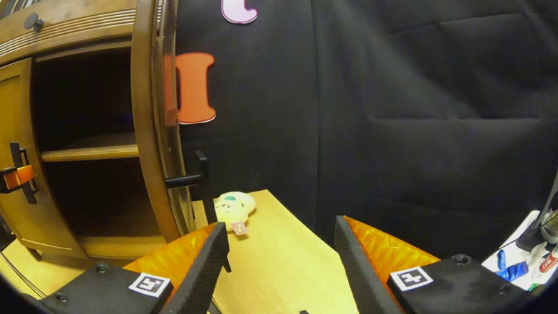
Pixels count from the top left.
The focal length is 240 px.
Q1. Determine whether pixel (254, 169) or pixel (222, 92) is closer to the camera.
A1. pixel (222, 92)

Q2. Determine whether pixel (171, 259) or pixel (207, 136) is closer to the camera.
A2. pixel (171, 259)

Q3. Determine whether pixel (229, 16) or pixel (301, 138) is closer to the camera.
A3. pixel (229, 16)

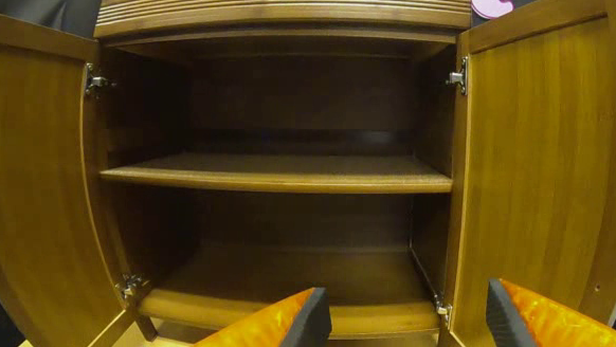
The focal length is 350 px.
Q4. Determine whether pixel (157, 167) or pixel (572, 87) is closer to the camera.
A4. pixel (572, 87)

Q5. Determine whether pixel (141, 56) or pixel (475, 346) is closer to the camera.
A5. pixel (475, 346)

Q6. Determine whether pixel (474, 165) or pixel (119, 213) is closer to the camera.
A6. pixel (474, 165)

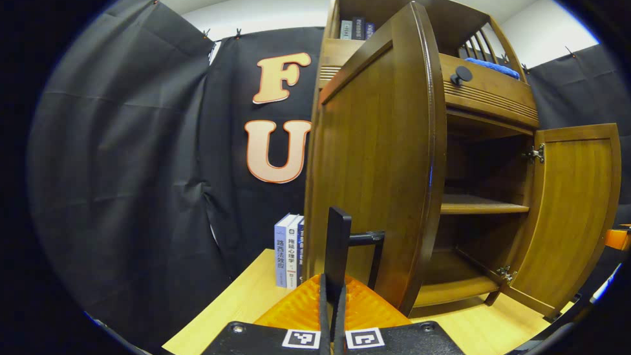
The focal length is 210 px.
Q7. Determine whether pixel (172, 165) or pixel (217, 222) is closer to the camera.
A7. pixel (172, 165)

Q8. Determine whether pixel (456, 244) or pixel (195, 156) is closer to the camera.
A8. pixel (456, 244)

Q9. Determine whether pixel (441, 47) or pixel (320, 72) is closer to the camera.
A9. pixel (320, 72)

